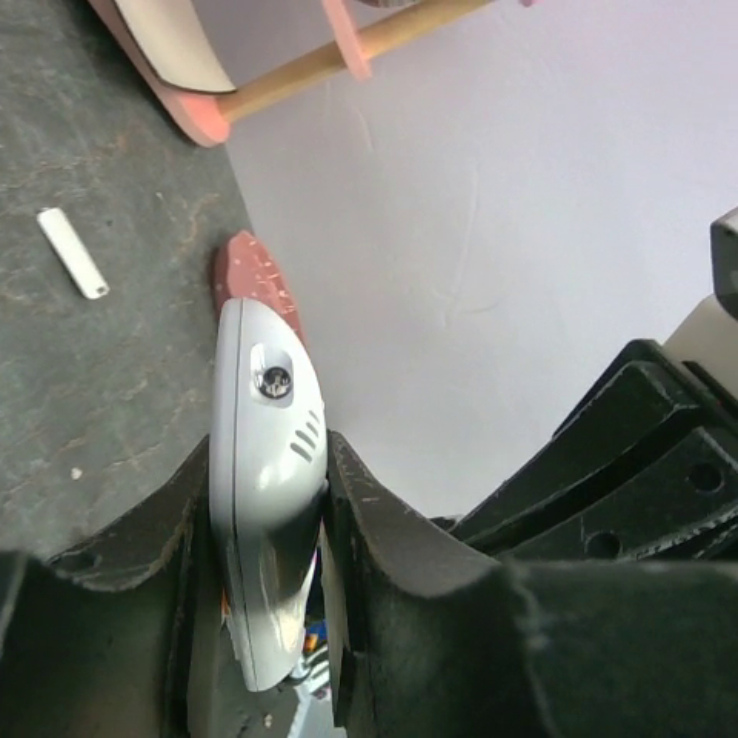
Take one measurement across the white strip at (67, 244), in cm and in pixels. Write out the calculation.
Actual size ≈ 6.1 cm
Opposite edges: (45, 209), (99, 295)
Apparent size = √((99 − 45)² + (295 − 209)²) = 102 px
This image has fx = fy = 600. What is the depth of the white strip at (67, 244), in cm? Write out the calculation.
Distance = focal length × actual size / apparent size = 600 × 6.1 / 102 = 35.9 cm
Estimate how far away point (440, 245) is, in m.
0.737
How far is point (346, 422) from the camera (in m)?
0.822
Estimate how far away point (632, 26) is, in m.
0.634
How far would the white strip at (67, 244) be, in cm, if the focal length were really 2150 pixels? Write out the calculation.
Distance = focal length × actual size / apparent size = 2150 × 6.1 / 102 = 128.6 cm
